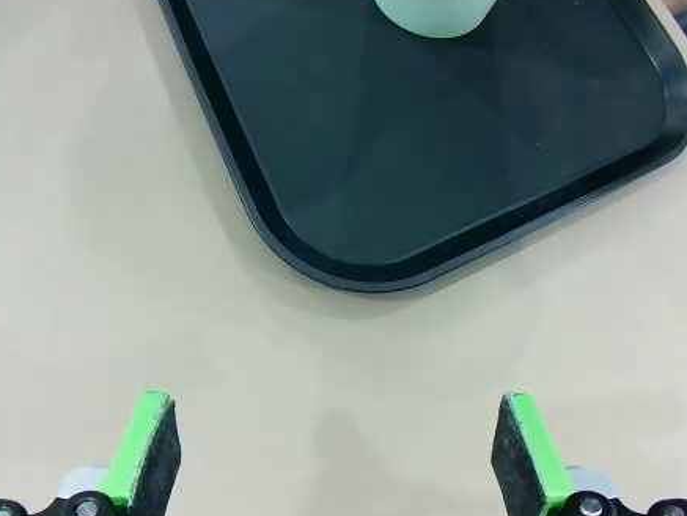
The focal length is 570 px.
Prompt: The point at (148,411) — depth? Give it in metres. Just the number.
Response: 0.125

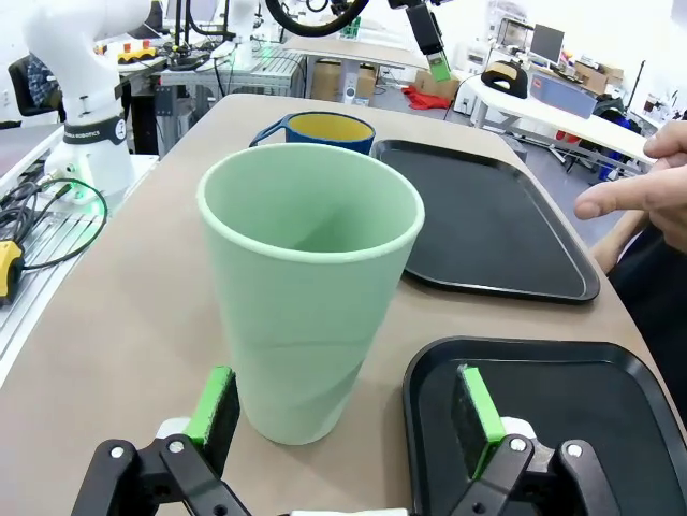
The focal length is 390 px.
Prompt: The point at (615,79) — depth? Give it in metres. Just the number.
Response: 2.954

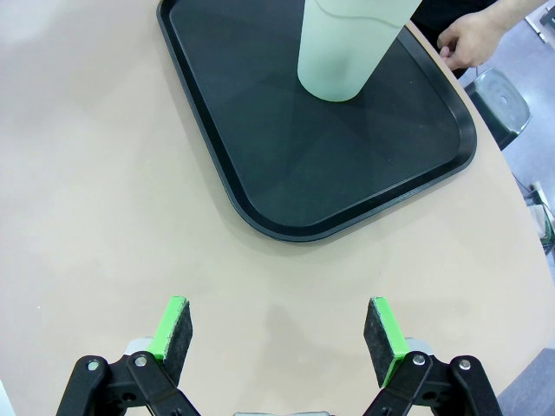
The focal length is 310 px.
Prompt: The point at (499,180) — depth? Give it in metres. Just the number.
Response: 0.287

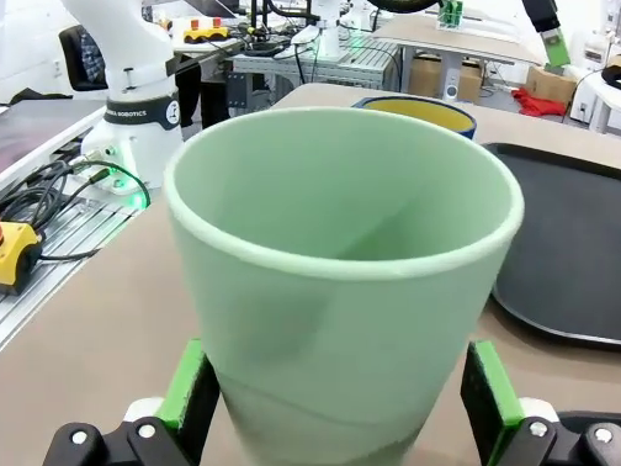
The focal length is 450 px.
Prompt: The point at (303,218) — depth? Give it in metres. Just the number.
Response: 0.138

